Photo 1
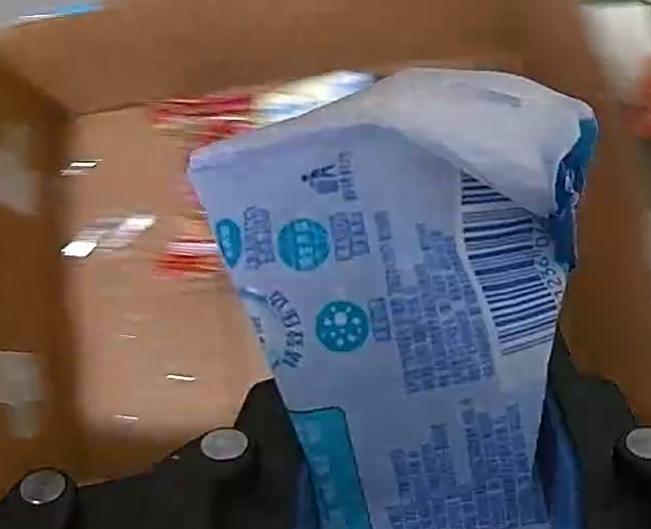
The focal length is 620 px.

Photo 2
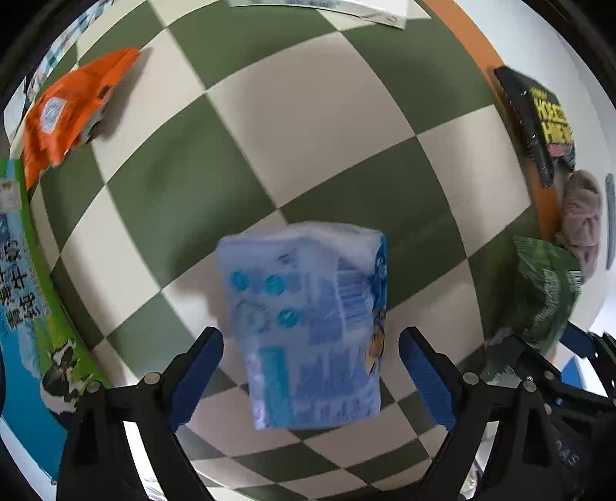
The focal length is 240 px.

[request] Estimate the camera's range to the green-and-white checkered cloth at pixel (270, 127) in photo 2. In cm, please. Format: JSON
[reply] {"value_cm": 9.2}
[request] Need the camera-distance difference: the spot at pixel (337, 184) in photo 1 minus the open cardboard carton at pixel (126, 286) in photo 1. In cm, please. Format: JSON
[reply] {"value_cm": -28.1}
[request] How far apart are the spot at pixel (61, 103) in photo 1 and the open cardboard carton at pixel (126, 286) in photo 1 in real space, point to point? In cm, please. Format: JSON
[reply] {"value_cm": 12.5}
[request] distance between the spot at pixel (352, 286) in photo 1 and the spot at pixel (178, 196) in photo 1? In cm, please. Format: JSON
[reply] {"value_cm": 30.0}
